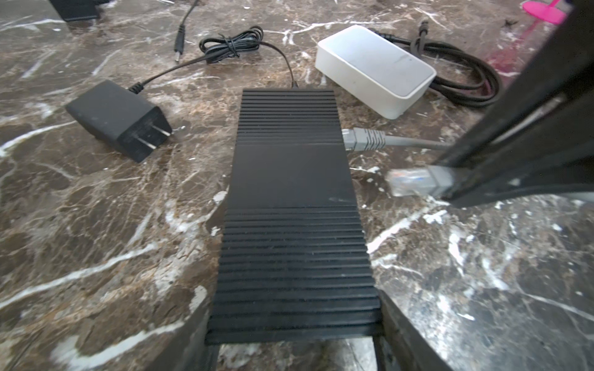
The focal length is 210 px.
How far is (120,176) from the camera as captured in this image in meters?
0.145

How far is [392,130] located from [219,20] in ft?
0.791

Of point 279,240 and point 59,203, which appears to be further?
point 59,203

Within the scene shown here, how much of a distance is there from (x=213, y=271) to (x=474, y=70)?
345 mm

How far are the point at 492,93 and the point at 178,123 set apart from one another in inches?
12.40

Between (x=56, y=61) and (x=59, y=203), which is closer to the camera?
(x=59, y=203)

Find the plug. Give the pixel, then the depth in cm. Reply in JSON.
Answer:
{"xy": [408, 184], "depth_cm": 10.4}

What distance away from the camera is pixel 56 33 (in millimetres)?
215

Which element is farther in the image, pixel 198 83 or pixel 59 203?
pixel 198 83

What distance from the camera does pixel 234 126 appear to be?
6.94 inches

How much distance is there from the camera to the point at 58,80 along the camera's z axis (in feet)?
0.602

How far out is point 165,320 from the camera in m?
0.108

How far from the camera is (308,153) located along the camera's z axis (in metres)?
0.116

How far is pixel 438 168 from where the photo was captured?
4.27 inches

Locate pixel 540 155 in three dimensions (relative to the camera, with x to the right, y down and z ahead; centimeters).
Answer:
(9.2, -1.0, 7.7)

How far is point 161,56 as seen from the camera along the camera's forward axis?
8.33 inches

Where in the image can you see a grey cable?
[363, 140]

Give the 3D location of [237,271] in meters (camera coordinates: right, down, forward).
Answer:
(-0.023, 0.033, 0.084)

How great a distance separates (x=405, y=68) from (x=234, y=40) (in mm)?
173
